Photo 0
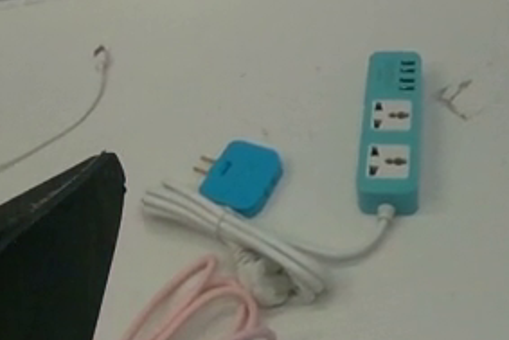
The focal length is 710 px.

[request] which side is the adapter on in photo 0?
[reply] right
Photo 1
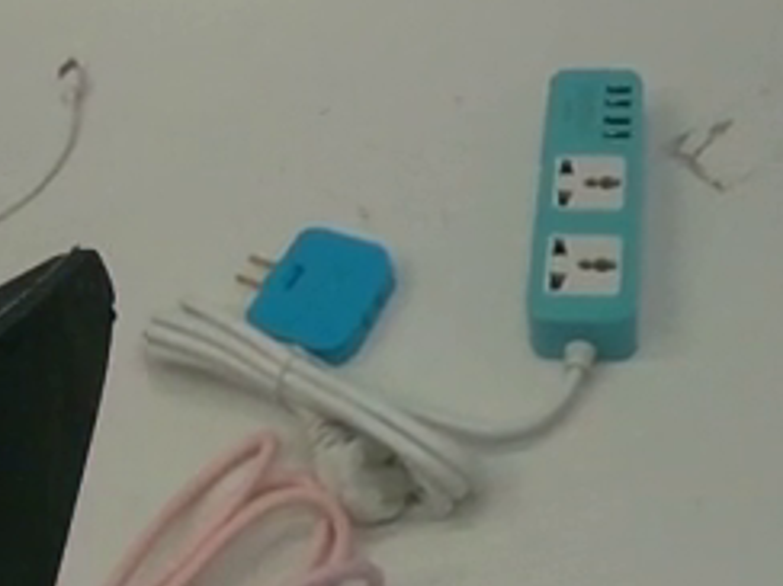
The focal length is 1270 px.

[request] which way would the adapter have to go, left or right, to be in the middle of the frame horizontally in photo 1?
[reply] left
